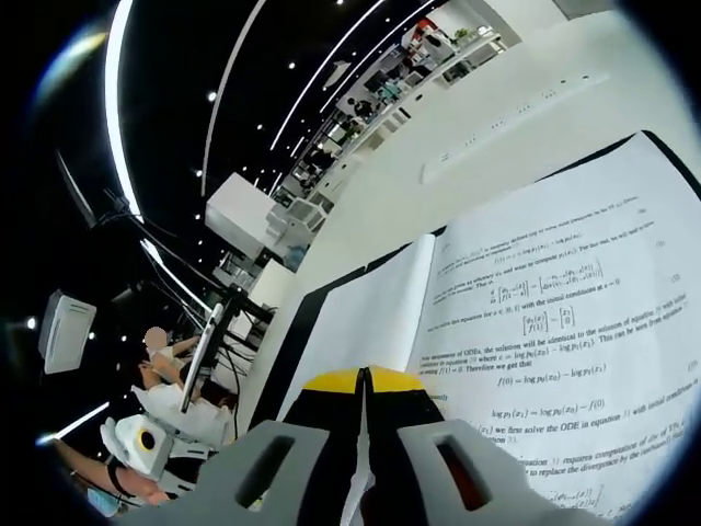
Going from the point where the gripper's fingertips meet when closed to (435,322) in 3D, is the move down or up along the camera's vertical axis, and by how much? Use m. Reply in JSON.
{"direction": "up", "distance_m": 0.031}

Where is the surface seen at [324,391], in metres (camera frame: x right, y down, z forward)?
(-0.013, 0.048, 0.080)

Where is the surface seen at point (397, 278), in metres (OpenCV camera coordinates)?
(0.032, 0.009, 0.194)

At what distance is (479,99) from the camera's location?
29.9 cm

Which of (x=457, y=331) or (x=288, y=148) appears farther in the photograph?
(x=288, y=148)

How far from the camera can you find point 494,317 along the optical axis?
92 mm

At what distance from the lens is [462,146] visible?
24.8 centimetres

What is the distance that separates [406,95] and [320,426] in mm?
2459

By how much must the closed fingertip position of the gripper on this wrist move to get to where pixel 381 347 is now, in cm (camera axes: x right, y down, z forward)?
(1.1, -0.6, 2.8)

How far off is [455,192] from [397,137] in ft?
1.935

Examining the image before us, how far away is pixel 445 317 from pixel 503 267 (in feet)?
0.135

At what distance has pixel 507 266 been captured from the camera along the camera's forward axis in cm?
10.0

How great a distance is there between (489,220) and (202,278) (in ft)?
1.990

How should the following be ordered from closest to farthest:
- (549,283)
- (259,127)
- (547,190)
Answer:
1. (549,283)
2. (547,190)
3. (259,127)

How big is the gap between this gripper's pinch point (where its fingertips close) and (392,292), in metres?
0.079

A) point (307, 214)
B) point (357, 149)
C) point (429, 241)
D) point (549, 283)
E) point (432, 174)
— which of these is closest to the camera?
point (549, 283)

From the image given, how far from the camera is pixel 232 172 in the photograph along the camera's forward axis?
13.679ft

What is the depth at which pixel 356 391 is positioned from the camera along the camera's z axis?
0.273 feet

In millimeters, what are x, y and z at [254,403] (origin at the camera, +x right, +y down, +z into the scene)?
(-177, 229, 313)

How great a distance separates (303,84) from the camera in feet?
12.027

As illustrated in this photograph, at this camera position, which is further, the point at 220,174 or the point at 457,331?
the point at 220,174

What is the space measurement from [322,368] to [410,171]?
322mm

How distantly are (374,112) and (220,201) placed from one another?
151.21 inches

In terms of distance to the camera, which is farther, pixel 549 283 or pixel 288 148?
pixel 288 148

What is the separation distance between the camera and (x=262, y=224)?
411.4 cm

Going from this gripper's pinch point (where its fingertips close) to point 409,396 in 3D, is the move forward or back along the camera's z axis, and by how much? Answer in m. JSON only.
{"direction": "back", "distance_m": 0.048}

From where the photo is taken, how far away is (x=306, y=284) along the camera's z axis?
0.470 metres
